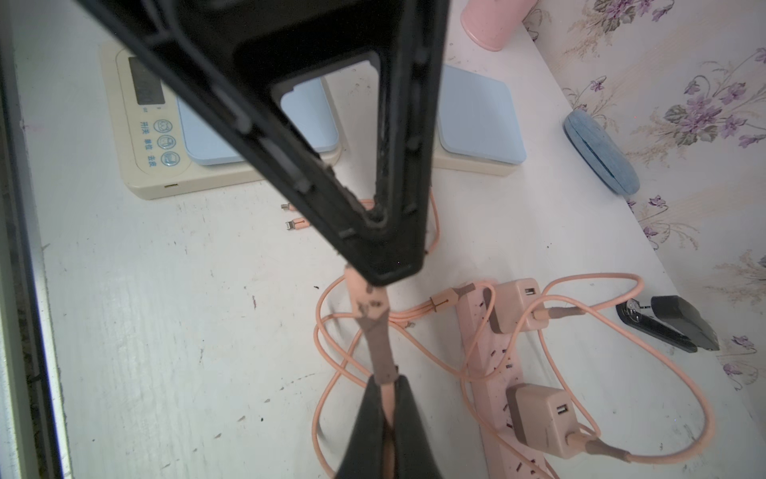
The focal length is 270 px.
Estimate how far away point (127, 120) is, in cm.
21.1
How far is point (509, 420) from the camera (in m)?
0.238
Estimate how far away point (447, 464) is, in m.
0.235
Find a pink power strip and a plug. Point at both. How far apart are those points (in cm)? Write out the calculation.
Pink power strip: pixel (490, 411), depth ≈ 23.7 cm
Plug: pixel (541, 406), depth ≈ 20.9 cm
Offset in the image plane ≈ 3.5 cm
Depth offset = 23.7 - 20.9 = 2.8 cm
Straight-line distance = sqrt(offset in the image plane^2 + depth offset^2) = sqrt(3.5^2 + 2.8^2) = 4.5 cm
